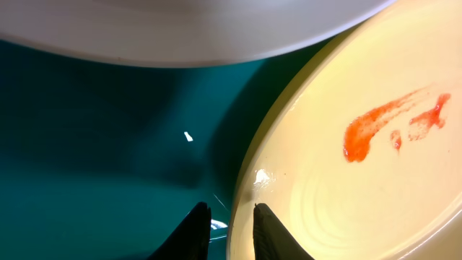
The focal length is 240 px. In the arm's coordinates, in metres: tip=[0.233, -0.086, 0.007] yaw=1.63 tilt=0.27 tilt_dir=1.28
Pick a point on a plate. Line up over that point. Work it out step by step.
Plate: pixel (361, 202)
Spot straight below the gripper: (221, 186)
Gap right in the image ≈ 0.084 m
Gap up in the image ≈ -0.031 m
Image right, in the arm's axes = (cos(yaw), sin(yaw)) = (cos(1.63), sin(1.63)) = (-0.059, 0.998)
Image up, in the arm's axes = (-sin(yaw), cos(yaw)) = (-0.998, -0.059)
Move = gap right · image right + gap up · image up = 0.084 · (-0.059, 0.998) + (-0.031) · (-0.998, -0.059) = (0.026, 0.086) m
Goal = tip + move = (0.233, -0.086) + (0.026, 0.086) = (0.259, 0.000) m
Distance to move = √(0.026² + 0.086²) = 0.090 m
Lined up already (within 0.02 m)? 0.090 ≥ 0.02, so no
